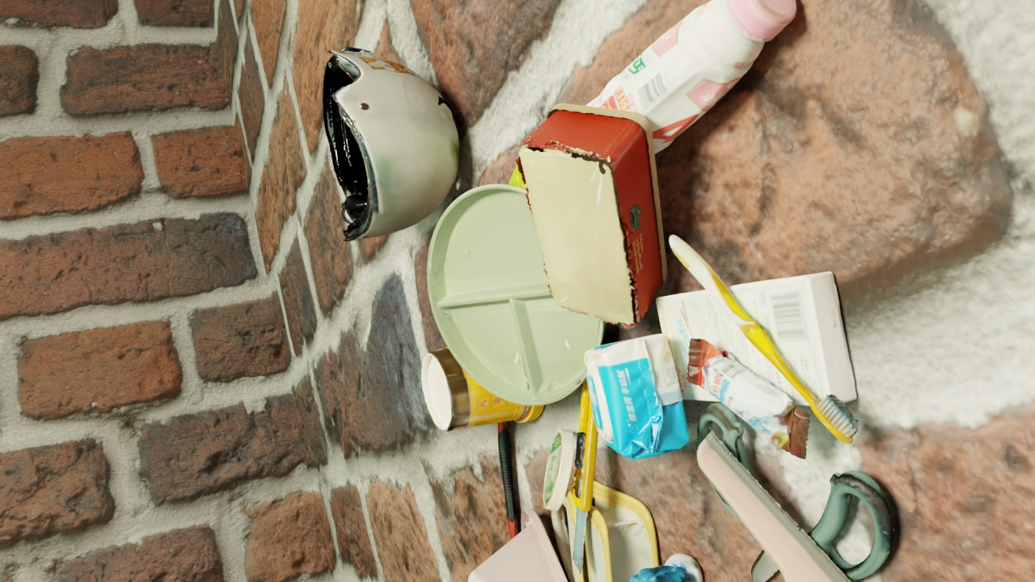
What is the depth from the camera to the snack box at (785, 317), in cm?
53.4
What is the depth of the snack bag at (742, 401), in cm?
50.5
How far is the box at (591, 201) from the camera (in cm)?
57.4
